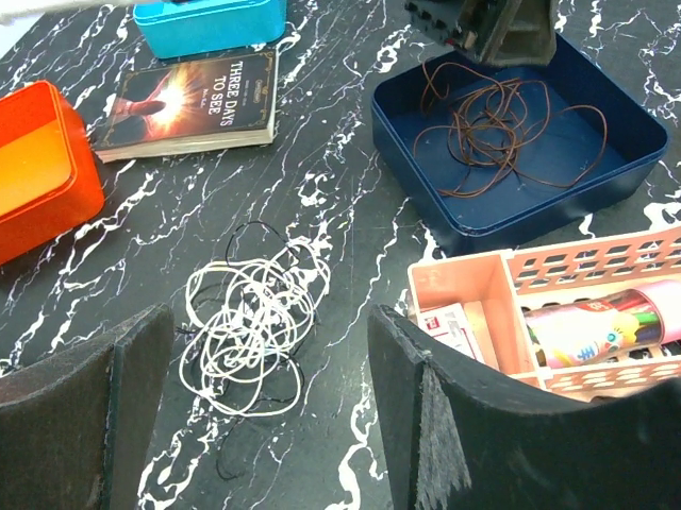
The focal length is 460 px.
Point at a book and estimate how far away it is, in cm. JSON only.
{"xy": [192, 106], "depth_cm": 54.5}
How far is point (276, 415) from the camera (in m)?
0.378
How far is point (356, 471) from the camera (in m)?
0.348
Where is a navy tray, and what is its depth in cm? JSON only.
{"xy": [545, 206], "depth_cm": 35.4}
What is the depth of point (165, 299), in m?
0.449
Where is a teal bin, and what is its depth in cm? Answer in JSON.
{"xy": [192, 27], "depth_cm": 57.1}
